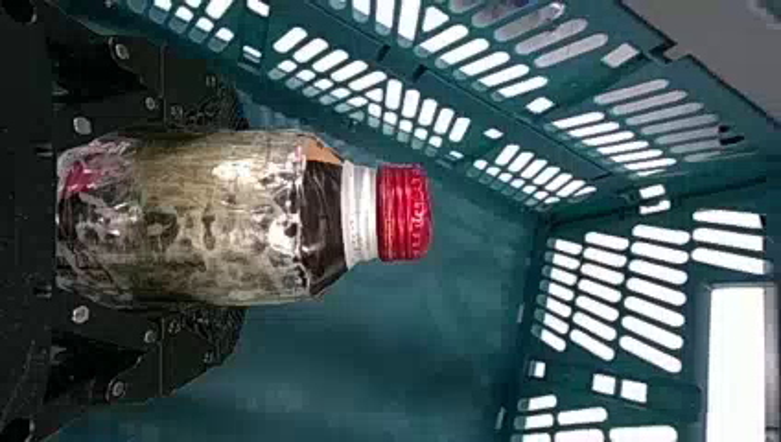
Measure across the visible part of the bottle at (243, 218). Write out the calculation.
Real size ≈ 6.5 cm
Edges: (243, 131), (243, 304)
Apparent size = 304 − 131 = 173 px
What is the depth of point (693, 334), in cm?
23.4
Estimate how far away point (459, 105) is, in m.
0.260
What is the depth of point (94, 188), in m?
0.140
